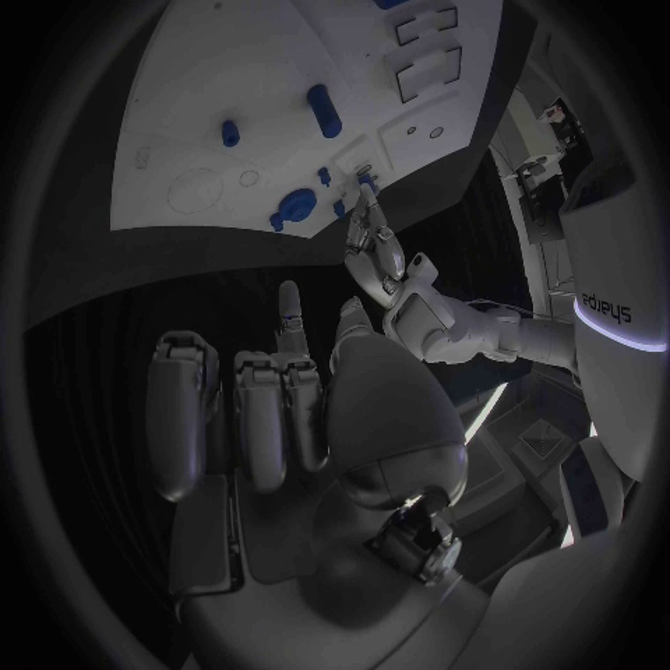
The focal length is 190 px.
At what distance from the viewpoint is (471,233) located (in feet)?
3.580

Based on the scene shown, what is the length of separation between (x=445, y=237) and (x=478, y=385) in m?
0.967

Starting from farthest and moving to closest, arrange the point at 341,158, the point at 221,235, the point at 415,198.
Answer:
1. the point at 415,198
2. the point at 221,235
3. the point at 341,158

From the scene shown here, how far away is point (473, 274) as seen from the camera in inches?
44.84

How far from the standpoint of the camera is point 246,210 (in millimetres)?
227

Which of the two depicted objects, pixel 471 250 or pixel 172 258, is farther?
pixel 471 250

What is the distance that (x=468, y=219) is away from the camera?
1079 mm

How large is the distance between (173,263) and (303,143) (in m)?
0.253

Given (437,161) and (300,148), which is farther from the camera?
(437,161)

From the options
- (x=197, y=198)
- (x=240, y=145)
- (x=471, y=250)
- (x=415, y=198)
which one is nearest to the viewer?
(x=240, y=145)

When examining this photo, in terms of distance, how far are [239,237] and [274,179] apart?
0.416ft

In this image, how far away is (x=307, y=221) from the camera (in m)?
0.346

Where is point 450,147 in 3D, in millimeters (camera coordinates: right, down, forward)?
(208, -261, 223)

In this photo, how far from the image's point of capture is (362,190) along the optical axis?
246 millimetres

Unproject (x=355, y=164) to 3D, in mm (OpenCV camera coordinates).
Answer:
(34, -189, 218)

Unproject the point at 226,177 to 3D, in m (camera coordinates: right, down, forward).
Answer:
(-0.112, -0.135, 0.157)

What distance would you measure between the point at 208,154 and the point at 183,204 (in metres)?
0.064

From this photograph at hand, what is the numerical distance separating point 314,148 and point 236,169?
90 mm

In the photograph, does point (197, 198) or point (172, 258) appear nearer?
point (197, 198)

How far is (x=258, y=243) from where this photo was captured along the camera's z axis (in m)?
0.343

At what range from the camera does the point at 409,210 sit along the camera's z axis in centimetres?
50.0

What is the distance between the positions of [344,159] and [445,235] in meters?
1.323

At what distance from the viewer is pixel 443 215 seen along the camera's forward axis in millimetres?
1135
